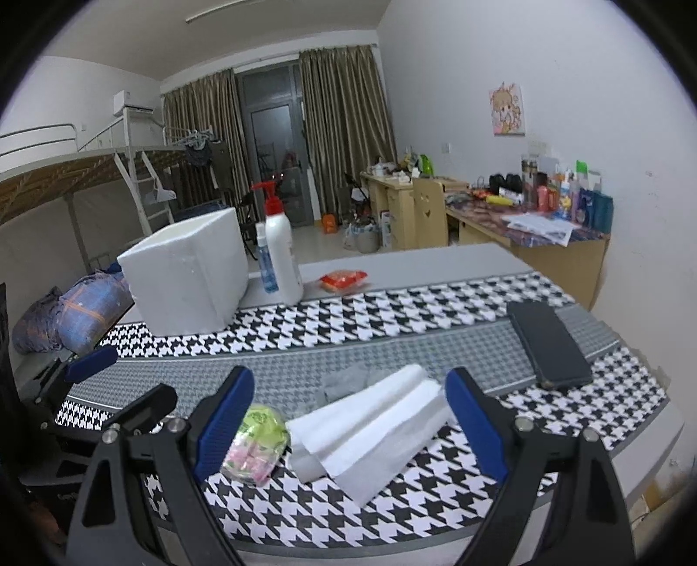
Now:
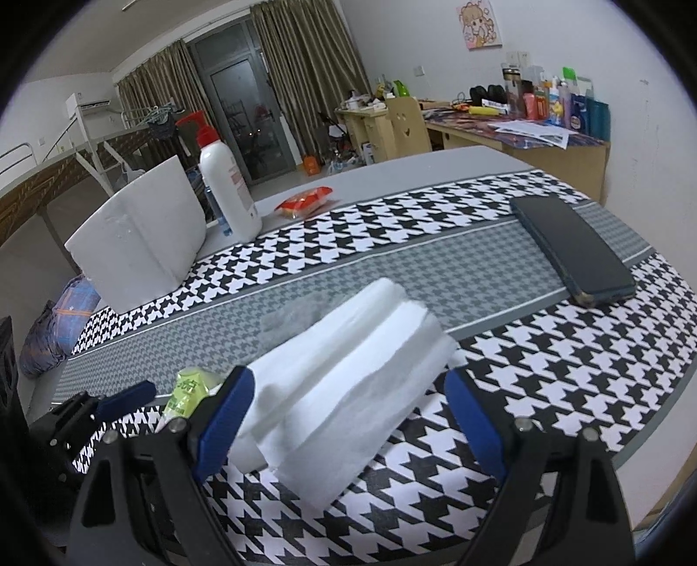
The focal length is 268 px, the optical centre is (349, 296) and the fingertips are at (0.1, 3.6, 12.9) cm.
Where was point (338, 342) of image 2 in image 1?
[386, 400]
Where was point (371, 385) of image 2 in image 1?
[404, 427]
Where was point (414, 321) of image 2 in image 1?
[433, 392]
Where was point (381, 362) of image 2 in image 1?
[412, 414]
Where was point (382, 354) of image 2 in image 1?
[412, 409]
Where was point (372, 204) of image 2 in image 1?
[399, 294]
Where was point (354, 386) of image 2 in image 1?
[394, 427]
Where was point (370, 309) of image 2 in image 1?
[406, 382]
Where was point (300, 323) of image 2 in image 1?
[354, 384]
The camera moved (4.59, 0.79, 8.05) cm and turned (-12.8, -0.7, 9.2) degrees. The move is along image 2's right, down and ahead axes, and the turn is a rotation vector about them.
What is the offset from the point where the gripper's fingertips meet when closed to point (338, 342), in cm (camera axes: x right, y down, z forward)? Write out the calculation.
Match in image 1: (386, 400)
Lens distortion: too large to triangulate
Depth ≈ 12.8 cm
Right of the camera = (x - centre x) · depth / focal length = (338 - 349) · 12.8 / 268 = -0.5 cm
Down from the camera = (y - centre y) · depth / focal length = (342 - 296) · 12.8 / 268 = 2.2 cm
Offset = (right, down, depth) - fingertips = (-0.5, 2.2, 12.8) - (0.1, 3.6, 12.9) = (-0.6, -1.4, -0.1) cm
Between the fingers? maybe
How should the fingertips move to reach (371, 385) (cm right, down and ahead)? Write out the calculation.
Match in image 1: (404, 427)
Lens distortion: too large to triangulate
Depth ≈ 11.6 cm
Right of the camera ≈ 1.0 cm
Down from the camera ≈ 4.0 cm
Offset = (right, down, depth) - fingertips = (1.0, 4.0, 11.6) - (0.1, 3.6, 12.9) = (0.9, 0.4, -1.3) cm
Between the fingers? yes
